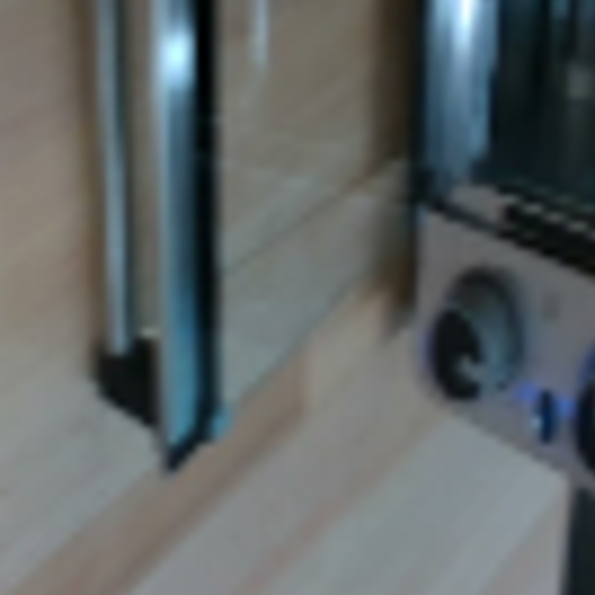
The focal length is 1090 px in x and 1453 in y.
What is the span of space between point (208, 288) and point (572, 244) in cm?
17.5

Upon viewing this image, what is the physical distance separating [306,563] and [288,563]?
0.015 metres

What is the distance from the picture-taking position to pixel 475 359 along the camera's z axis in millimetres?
472

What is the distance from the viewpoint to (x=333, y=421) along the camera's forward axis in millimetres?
512

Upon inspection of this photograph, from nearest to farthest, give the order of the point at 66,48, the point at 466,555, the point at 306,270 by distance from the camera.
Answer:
the point at 66,48
the point at 306,270
the point at 466,555

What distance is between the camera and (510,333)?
0.475 metres

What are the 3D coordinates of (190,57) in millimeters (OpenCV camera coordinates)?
(-33, -55, 336)

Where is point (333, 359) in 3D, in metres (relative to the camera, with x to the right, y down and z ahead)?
(0.016, 0.021, 0.502)

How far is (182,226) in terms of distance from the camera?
1.132 ft

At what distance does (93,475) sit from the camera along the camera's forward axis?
39.0cm

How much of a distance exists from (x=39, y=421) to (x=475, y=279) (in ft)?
0.672

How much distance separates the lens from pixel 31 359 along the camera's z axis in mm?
356

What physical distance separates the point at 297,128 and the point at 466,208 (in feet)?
0.295

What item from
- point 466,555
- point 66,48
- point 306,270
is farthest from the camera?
point 466,555

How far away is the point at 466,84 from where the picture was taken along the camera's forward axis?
1.581 feet

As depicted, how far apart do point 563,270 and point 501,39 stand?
0.094 meters

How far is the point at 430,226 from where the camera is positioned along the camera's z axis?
0.495m

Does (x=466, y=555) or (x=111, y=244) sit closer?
(x=111, y=244)

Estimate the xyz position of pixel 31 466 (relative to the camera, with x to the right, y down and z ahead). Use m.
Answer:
(-0.090, 0.043, 0.364)

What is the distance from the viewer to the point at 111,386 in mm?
380

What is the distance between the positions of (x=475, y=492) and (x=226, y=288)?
0.900 feet

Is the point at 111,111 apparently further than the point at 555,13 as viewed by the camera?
No
